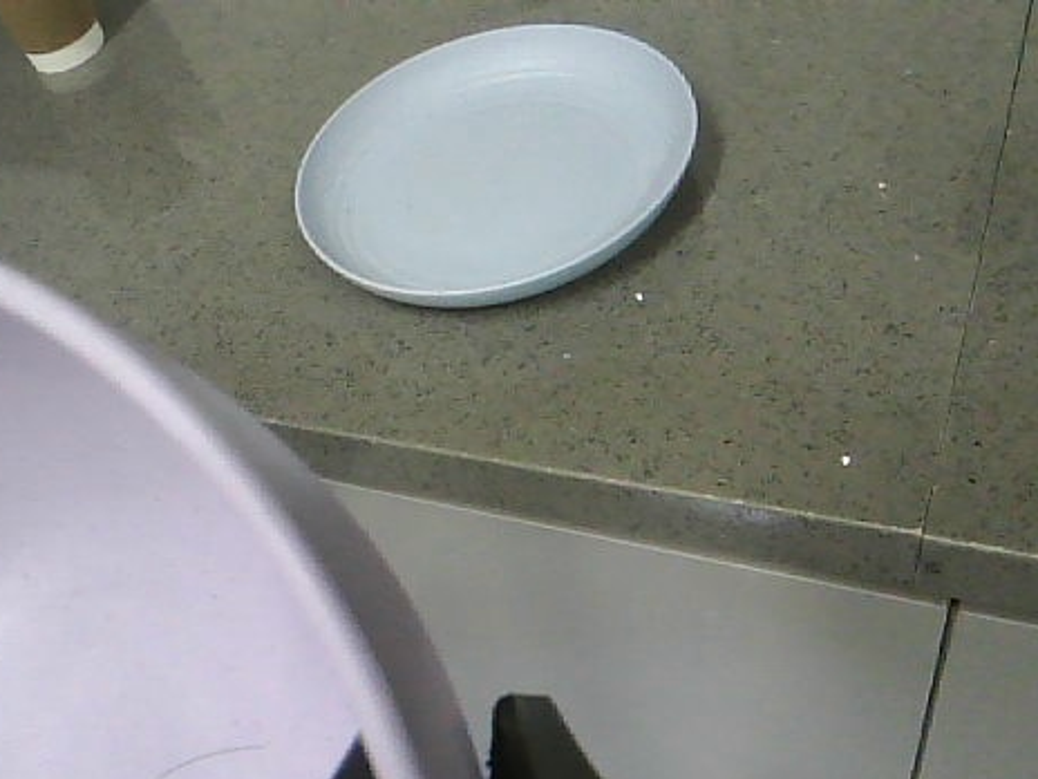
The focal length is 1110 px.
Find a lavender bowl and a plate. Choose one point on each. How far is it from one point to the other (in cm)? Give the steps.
Lavender bowl: pixel (23, 674), depth ≈ 14.7 cm
Plate: pixel (495, 164), depth ≈ 64.1 cm
Gap in the image plane ≈ 23.1 cm
Depth gap = 64.1 - 14.7 = 49.4 cm
Straight-line distance = √(gap in the image plane² + depth gap²) = √(23.1² + 49.4²) = 54.5 cm
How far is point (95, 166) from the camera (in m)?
0.753
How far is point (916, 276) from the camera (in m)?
0.523
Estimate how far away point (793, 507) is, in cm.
46.5
